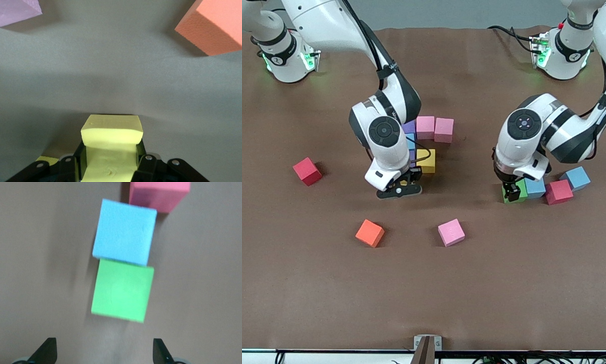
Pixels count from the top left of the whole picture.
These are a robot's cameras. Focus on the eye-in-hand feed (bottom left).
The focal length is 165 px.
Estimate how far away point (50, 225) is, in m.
0.231
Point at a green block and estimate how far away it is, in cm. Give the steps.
Location: (122, 293)
Endpoints: (95, 285), (149, 295)
Size in the image = sqrt((149 - 95)^2 + (295 - 285)^2) = 55 px
Physical size: about 6.0 cm
Depth = focal length * physical size / size in the image = 165 * 6.0 / 55 = 18.0 cm
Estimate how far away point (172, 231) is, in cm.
23.5
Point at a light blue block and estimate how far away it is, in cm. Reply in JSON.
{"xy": [124, 232], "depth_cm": 17.4}
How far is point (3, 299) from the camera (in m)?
0.239
